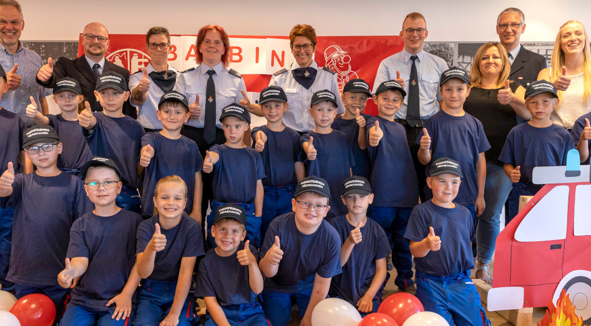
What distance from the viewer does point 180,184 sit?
2926 millimetres

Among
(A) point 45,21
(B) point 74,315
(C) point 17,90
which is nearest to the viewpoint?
(B) point 74,315

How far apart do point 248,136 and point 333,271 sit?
1.44 m

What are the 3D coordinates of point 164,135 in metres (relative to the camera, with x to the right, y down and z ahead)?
(-0.98, -0.21, 3.43)

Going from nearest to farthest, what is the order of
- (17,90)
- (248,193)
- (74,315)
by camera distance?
(74,315) < (248,193) < (17,90)

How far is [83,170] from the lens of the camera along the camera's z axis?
2963 mm

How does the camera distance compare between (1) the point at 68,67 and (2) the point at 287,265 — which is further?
(1) the point at 68,67

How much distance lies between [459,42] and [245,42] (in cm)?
260

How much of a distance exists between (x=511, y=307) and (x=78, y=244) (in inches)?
113

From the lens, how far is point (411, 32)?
4.19m

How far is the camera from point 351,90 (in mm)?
3749

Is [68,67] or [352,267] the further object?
[68,67]

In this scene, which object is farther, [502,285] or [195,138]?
[195,138]

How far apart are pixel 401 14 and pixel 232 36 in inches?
81.5

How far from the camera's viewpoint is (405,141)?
12.0ft

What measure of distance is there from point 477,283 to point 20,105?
410cm

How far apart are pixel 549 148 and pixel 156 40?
3358mm

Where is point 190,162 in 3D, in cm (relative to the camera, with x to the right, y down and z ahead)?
(-77, -1, 339)

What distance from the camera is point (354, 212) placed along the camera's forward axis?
3.20m

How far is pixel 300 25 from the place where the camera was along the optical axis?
4273mm

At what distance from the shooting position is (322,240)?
9.88ft

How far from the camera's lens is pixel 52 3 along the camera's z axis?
5.53m

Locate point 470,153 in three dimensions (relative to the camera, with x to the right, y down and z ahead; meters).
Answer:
(1.35, -0.07, 3.55)
